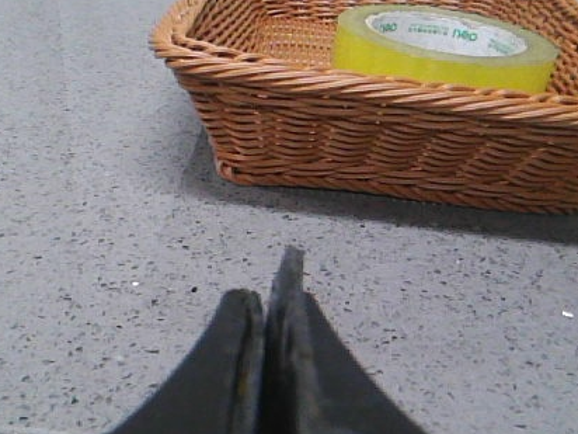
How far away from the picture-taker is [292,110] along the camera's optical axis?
27.7 cm

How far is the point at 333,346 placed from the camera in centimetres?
9.8

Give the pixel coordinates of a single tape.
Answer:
(445, 47)

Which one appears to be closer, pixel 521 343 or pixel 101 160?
pixel 521 343

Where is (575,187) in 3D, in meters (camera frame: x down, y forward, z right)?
(-0.013, 0.309, 0.127)

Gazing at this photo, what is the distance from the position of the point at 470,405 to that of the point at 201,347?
0.460ft

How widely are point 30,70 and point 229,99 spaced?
20.4cm

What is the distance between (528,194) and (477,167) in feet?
0.106

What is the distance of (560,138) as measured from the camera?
0.277 m

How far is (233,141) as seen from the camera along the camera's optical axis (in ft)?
0.984

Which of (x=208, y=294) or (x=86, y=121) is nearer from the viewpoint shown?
(x=208, y=294)

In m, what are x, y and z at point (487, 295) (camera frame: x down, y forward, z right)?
(0.030, 0.267, 0.076)

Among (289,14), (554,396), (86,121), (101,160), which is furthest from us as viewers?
(289,14)

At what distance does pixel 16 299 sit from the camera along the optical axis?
23.3 centimetres

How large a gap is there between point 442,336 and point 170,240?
110 mm

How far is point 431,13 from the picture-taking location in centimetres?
39.2

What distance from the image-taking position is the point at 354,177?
0.313 meters

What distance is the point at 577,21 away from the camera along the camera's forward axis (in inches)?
16.67
